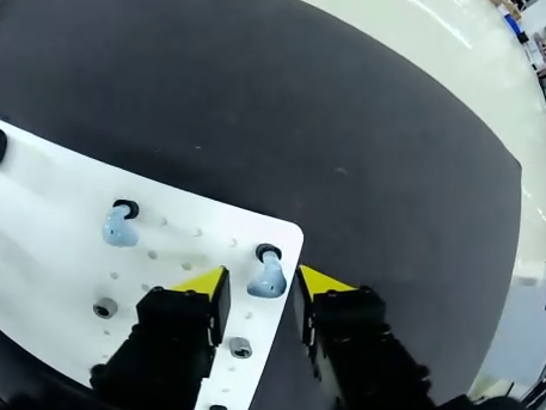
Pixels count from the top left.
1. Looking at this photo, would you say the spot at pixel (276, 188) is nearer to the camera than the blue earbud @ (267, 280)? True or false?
false
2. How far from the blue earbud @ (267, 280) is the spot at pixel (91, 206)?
Looks like 10.6 centimetres.
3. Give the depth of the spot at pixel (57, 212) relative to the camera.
The spot at pixel (57, 212) sits about 11.1 centimetres away.
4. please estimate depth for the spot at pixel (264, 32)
Depth: 15.2 centimetres.
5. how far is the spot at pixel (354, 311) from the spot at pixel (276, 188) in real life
I get 8.6 centimetres.
